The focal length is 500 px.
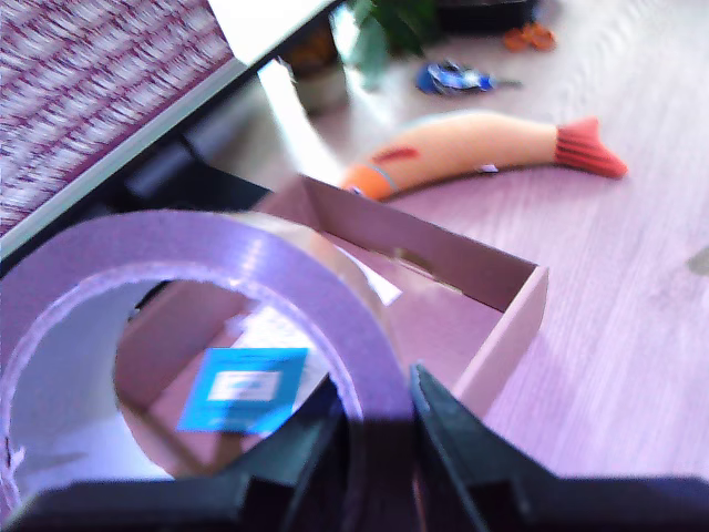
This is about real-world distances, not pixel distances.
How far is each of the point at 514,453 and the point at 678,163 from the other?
0.403 metres

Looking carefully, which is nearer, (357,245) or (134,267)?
(134,267)

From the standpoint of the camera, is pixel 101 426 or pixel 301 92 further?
pixel 301 92

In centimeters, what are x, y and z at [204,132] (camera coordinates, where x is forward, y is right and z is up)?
(56.4, -18.2, 16.2)

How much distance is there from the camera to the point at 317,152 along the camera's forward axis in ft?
1.706

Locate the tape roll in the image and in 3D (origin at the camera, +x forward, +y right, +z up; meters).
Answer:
(291, 269), at (0.104, -0.016, 0.001)

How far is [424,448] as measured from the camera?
0.099 m

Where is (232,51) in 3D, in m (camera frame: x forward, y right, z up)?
(0.395, -0.106, 0.177)

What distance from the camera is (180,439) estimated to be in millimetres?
340

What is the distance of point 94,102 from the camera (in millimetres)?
328

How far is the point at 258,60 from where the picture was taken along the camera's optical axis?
415 millimetres

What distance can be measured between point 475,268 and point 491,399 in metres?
0.084

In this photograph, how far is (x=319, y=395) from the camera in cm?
11.2

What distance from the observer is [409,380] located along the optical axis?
0.120 metres

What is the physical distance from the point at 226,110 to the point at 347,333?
1.770 ft

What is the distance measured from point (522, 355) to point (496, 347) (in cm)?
6.8

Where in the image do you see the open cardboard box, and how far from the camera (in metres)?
[513, 320], 0.268 metres

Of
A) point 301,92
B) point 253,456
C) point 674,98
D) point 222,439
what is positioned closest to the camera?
point 253,456

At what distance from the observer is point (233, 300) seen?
38.4 centimetres
